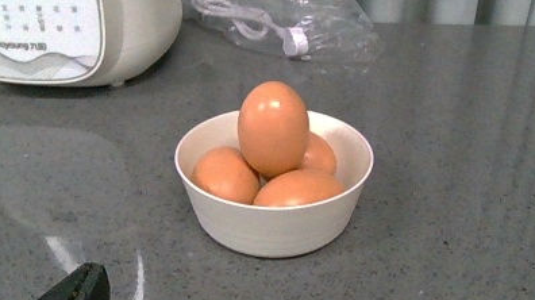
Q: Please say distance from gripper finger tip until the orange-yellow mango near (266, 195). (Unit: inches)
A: Not visible.
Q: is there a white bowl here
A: Yes.
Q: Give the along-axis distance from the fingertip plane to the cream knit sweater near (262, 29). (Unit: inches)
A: Cream knit sweater not found.
